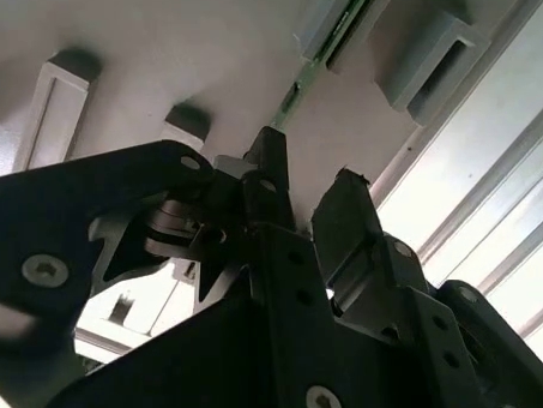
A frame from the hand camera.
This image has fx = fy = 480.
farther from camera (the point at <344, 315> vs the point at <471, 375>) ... the point at <344, 315>
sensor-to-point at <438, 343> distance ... 0.09 meters
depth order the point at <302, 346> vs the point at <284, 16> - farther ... the point at <284, 16>
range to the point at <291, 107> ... 0.17 meters
